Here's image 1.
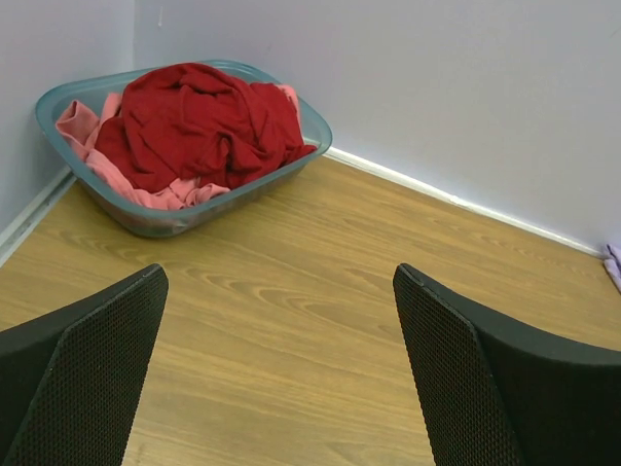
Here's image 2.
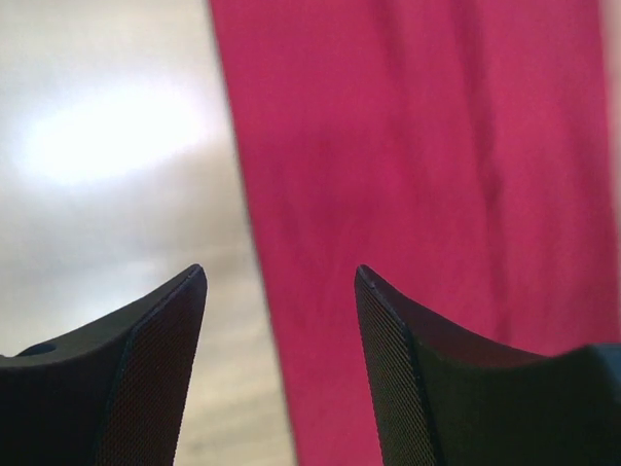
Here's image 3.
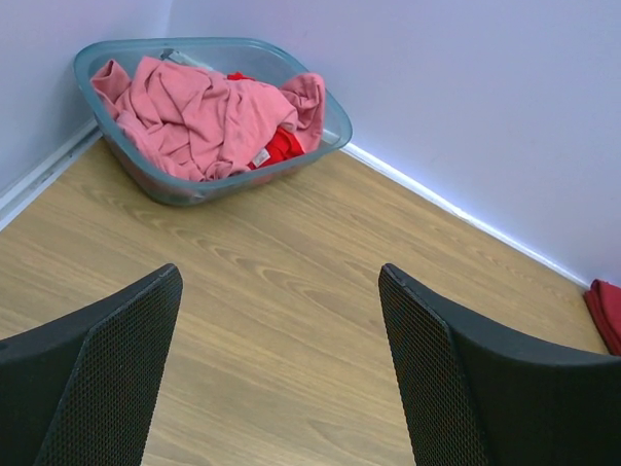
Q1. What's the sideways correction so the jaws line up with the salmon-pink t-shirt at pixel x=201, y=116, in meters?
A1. left by 0.11

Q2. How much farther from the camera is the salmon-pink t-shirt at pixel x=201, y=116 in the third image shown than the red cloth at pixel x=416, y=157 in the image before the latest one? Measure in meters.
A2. 0.25

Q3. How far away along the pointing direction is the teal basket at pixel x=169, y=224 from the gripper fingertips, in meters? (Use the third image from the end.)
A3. 0.19

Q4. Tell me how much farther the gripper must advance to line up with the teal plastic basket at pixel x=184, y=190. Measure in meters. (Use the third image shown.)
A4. 0.22

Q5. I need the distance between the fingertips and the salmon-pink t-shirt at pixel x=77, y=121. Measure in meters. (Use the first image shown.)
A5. 0.42

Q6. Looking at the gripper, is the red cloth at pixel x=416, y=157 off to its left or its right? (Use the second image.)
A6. right

